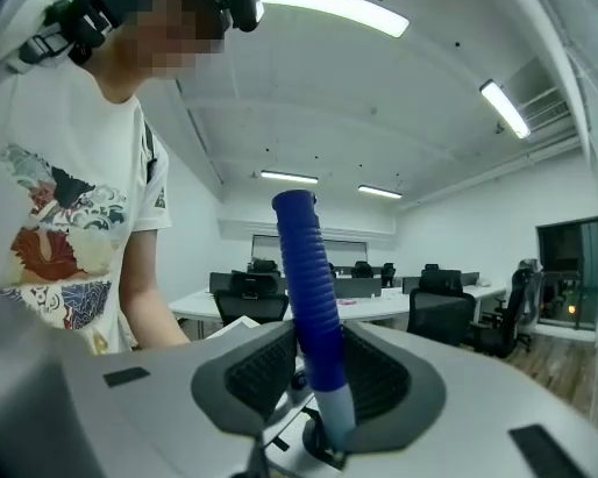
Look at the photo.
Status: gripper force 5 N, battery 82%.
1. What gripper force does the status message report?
The reported gripper force is 5 N.
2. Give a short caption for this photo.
Robot gripper at work in an office
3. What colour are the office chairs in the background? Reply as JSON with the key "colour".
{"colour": "black"}
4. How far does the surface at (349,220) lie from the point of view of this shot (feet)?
Approx. 16.9 ft
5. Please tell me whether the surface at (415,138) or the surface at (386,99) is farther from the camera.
The surface at (415,138)
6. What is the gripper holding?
A ribbed, handle-like object
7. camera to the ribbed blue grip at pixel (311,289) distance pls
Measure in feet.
Approx. 0.3 ft
